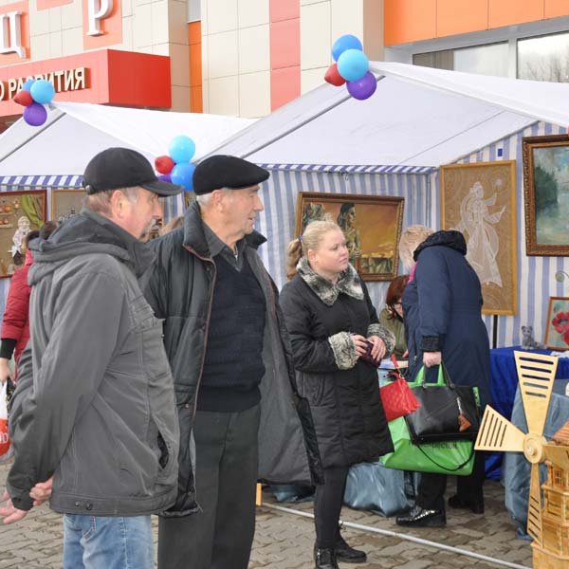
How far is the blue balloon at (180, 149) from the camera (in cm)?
646.1
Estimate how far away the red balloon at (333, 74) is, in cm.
516.0
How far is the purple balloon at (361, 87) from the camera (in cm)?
516.4
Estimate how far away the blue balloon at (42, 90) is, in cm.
698.8
